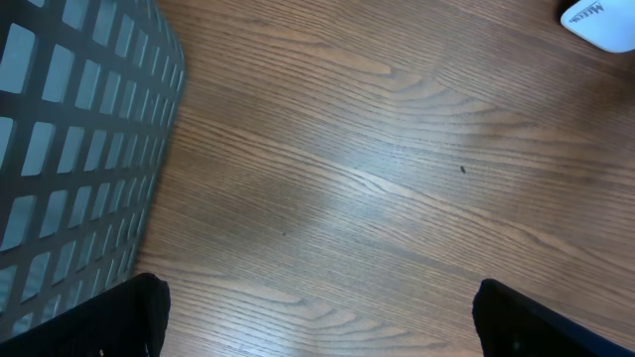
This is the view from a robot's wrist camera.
If the end effector should aim straight at the dark grid-walled basket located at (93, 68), what in-plane move is needed? 12.6cm to the left, 4.9cm up
Estimate depth: the dark grid-walled basket. approximately 18.0cm
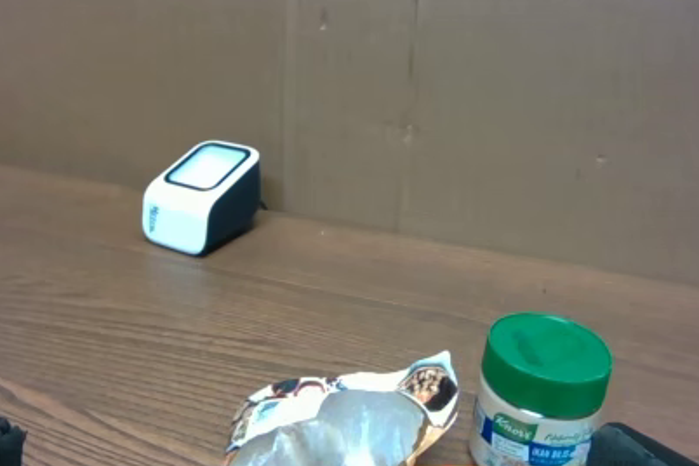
Estimate depth: the jar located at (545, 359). approximately 29.7cm
